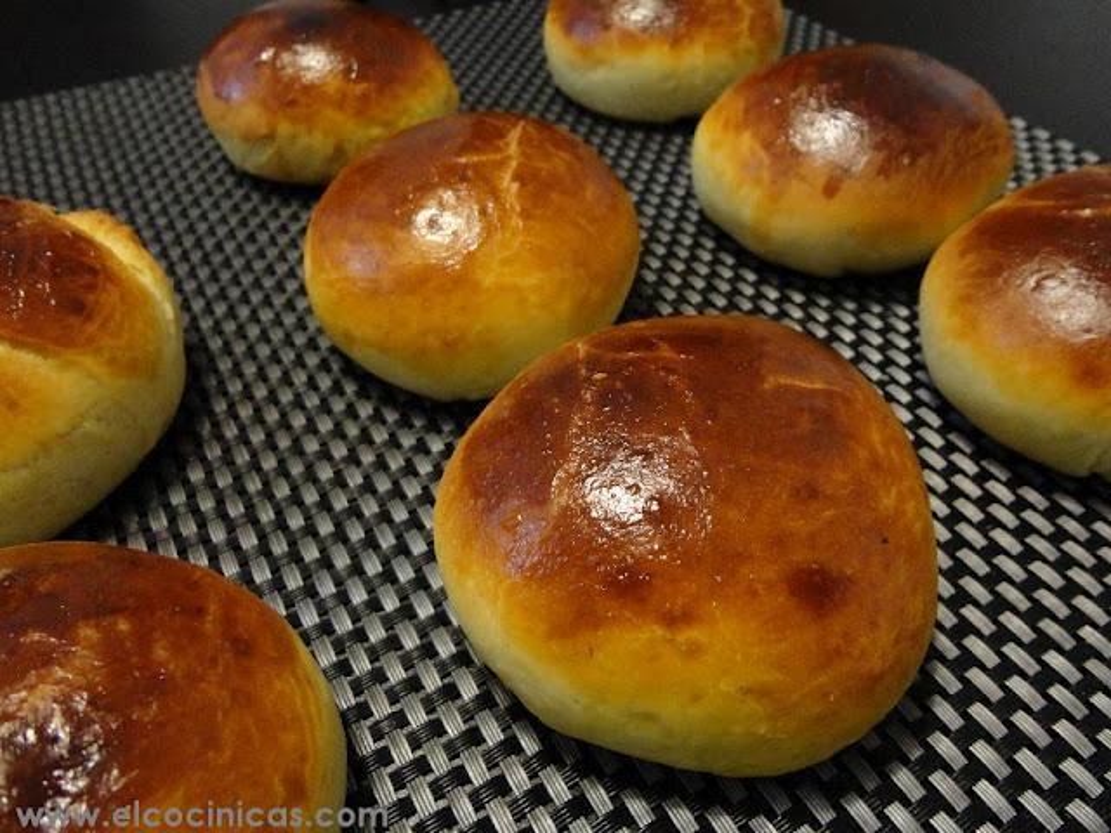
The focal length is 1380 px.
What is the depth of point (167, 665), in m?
0.219
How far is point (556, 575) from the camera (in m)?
0.236
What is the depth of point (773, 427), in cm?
24.3
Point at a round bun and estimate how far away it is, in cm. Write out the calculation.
Pixel: (695, 545)
Edge pixels: (448, 465), (931, 625)
Apparent span = √((931 − 448)² + (625 − 465)²) = 509 px
Real span ≈ 8.7 cm
Depth = focal length × real span / apparent span = 1380 × 8.7 / 509 = 23.6 cm
